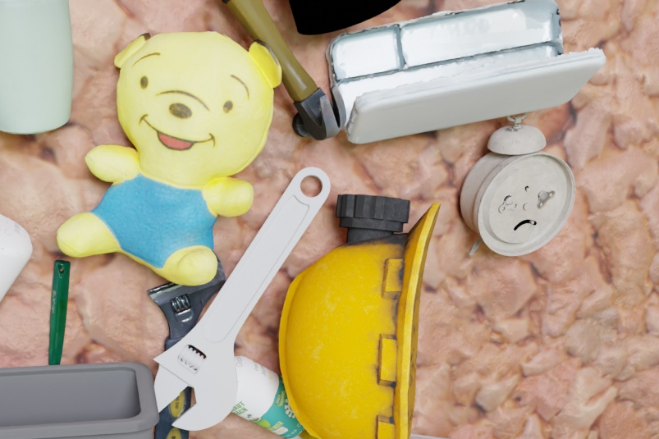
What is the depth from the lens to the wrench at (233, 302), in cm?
70.3
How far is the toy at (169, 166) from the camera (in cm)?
63.4
